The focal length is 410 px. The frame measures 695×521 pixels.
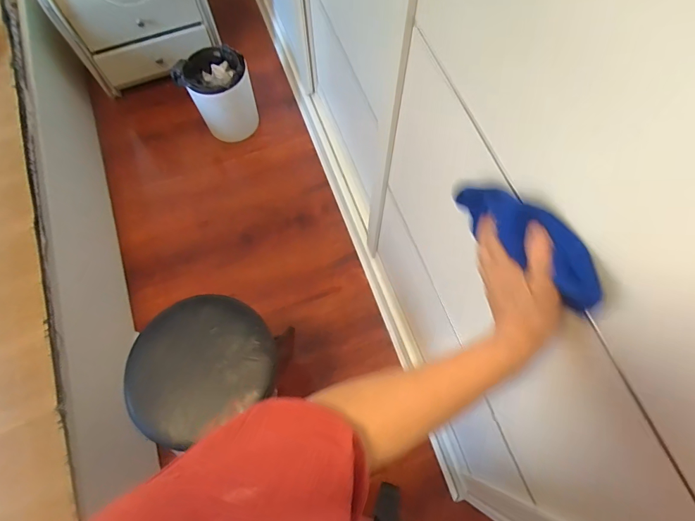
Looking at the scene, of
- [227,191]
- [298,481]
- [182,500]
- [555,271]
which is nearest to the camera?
[182,500]

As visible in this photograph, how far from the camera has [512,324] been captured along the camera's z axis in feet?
1.216

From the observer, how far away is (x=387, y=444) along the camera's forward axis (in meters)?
0.338

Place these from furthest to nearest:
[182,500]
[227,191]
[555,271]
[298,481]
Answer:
[227,191] → [555,271] → [298,481] → [182,500]

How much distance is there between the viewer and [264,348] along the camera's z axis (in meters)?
0.824

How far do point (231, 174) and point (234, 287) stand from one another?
442 mm

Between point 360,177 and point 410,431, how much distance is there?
109.7 cm

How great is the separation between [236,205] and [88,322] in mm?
635

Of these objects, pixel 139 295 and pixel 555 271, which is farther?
pixel 139 295

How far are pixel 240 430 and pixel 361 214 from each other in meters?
1.094

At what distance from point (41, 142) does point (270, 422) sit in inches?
48.69

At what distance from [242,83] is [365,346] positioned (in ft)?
3.337

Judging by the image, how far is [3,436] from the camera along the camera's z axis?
2.666 feet

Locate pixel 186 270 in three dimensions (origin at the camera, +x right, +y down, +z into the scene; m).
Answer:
(-0.590, 0.035, 1.496)

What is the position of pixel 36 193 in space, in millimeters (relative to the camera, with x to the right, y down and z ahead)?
(-784, -168, 1028)

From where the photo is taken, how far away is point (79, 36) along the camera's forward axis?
135.0cm

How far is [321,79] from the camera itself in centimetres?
141.7

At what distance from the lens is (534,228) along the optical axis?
0.377 metres

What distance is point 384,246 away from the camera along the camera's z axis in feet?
3.896

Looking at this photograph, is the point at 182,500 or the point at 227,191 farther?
the point at 227,191

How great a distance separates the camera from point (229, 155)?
5.279ft

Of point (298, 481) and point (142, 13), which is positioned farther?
point (142, 13)

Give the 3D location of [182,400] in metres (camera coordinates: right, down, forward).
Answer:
(-0.321, 0.271, 0.789)
